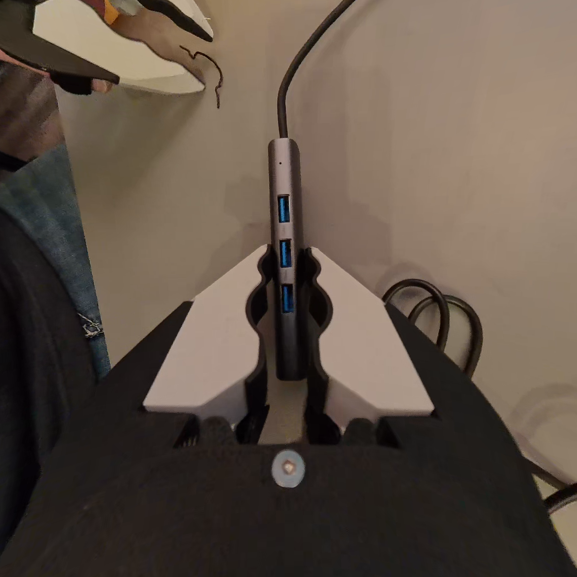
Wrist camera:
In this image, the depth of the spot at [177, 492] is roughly 1.9in.
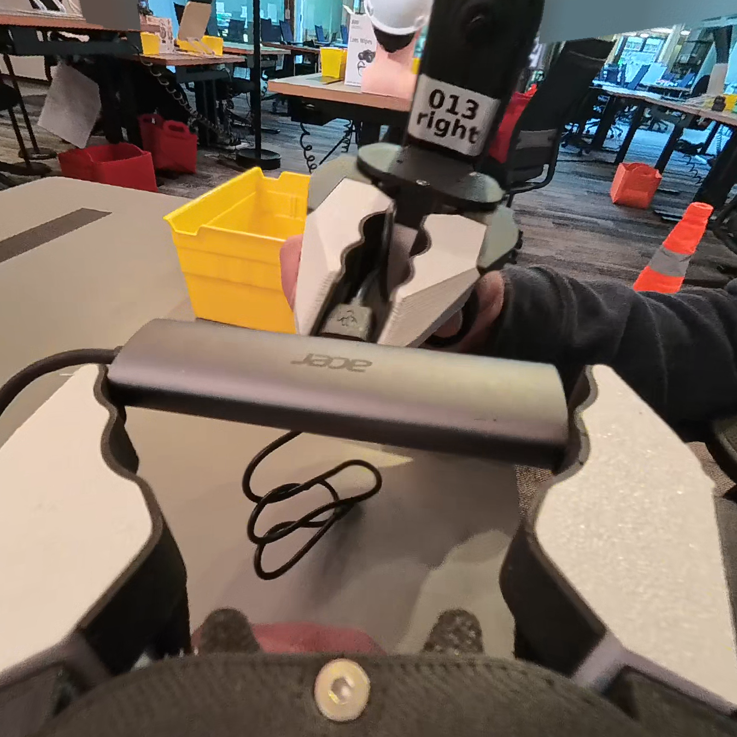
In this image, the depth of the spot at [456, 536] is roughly 11.0in.
